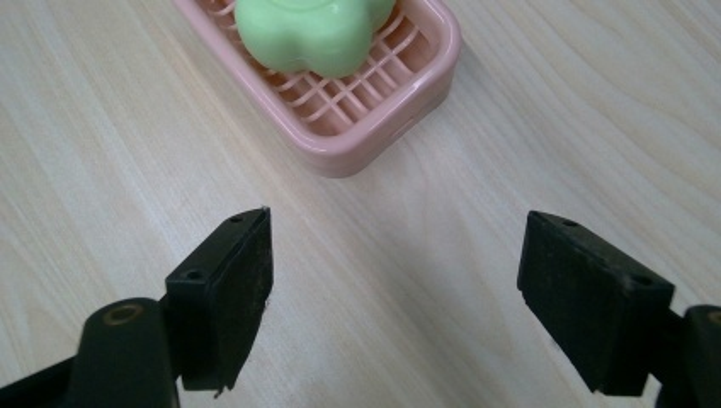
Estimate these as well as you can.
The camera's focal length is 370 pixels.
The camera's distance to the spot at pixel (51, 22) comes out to 20 cm.
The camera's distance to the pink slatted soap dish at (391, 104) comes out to 15 cm.
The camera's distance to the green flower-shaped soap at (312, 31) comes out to 13 cm.
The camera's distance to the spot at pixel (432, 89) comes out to 15 cm.
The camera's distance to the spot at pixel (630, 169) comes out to 17 cm.
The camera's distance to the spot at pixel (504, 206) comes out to 17 cm.
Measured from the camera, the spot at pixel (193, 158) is 18 cm away.
